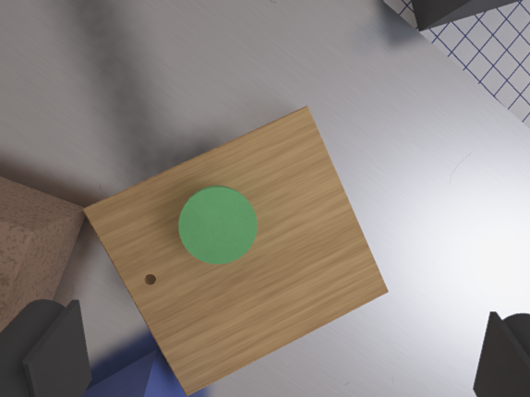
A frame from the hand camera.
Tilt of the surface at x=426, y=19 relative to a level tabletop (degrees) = 90°
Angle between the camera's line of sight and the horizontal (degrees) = 82°
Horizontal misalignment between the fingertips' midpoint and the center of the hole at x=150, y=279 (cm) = 4 cm
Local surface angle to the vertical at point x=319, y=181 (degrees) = 90°
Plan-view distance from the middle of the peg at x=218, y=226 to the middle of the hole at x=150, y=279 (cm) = 3 cm
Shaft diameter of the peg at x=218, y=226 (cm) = 3 cm
